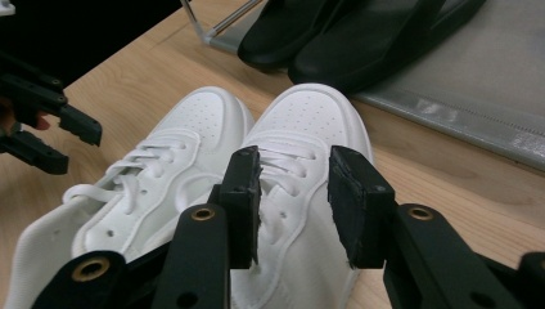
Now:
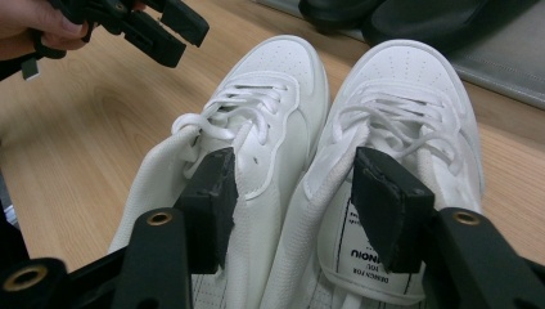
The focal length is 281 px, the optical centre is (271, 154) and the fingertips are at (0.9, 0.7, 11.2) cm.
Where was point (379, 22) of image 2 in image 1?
[301, 62]
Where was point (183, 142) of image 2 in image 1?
[66, 214]
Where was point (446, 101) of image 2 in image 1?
[322, 150]
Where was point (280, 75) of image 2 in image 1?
[187, 131]
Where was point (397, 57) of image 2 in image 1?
[298, 103]
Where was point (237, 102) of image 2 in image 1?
[134, 165]
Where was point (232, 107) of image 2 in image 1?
[135, 169]
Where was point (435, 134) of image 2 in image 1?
[284, 194]
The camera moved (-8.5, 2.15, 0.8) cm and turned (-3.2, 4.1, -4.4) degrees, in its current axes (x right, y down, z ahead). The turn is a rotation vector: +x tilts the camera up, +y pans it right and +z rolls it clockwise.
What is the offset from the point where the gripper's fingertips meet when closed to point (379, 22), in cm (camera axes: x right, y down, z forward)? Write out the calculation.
Same point in image 1: (301, 62)
Lens distortion: small
Corrected for the turn = (301, 62) rotated by (3.2, -4.1, 4.4) degrees = (289, 47)
Parallax in x = 289 − 379 = -90 px
Pixels from centre = 289 − 271 = 18 px
Depth = (focal length × move right − pixels from centre × move ahead) ÷ parallax = (281 × (-8.5) − 18 × 0.8) ÷ (-90) = (-2388.5 − 14.4) ÷ (-90) = -2402.9 ÷ (-90) = 26.7 cm
Right of the camera = (x − centre x) × depth ÷ focal length = (379 − 271) × 26.7 ÷ 281 = 10.3 cm
Down from the camera = (y − centre y) × depth ÷ focal length = (22 − 154) × 26.7 ÷ 281 = -12.5 cm
From the fingertips = (right, down, depth) − fingertips = (10.3, -12.5, 26.7) − (0.9, 0.7, 11.2) = (9.4, -13.2, 15.5) cm
If I closed now, would that point be between the fingertips? no
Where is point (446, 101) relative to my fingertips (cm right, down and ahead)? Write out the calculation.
Same point in image 1: (322, 150)
Lens distortion: small
Corrected for the turn = (322, 150) rotated by (3.2, -4.1, 4.4) degrees = (302, 138)
Parallax in x = 302 − 446 = -144 px
Pixels from centre = 302 − 271 = 31 px
Depth = (focal length × move right − pixels from centre × move ahead) ÷ parallax = (281 × (-8.5) − 31 × 0.8) ÷ (-144) = (-2388.5 − 24.8) ÷ (-144) = -2413.3 ÷ (-144) = 16.8 cm
Right of the camera = (x − centre x) × depth ÷ focal length = (446 − 271) × 16.8 ÷ 281 = 10.5 cm
Down from the camera = (y − centre y) × depth ÷ focal length = (101 − 154) × 16.8 ÷ 281 = -3.2 cm
From the fingertips = (right, down, depth) − fingertips = (10.5, -3.2, 16.8) − (0.9, 0.7, 11.2) = (9.6, -3.9, 5.6) cm
If I closed now, would that point be between the fingertips? no
